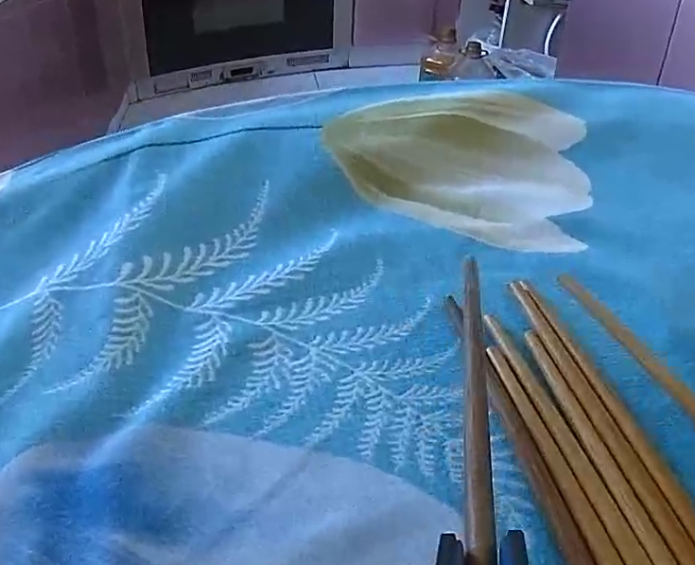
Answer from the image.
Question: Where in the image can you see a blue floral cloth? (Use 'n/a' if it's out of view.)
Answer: 141,322

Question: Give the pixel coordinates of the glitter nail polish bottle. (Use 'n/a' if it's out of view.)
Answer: n/a

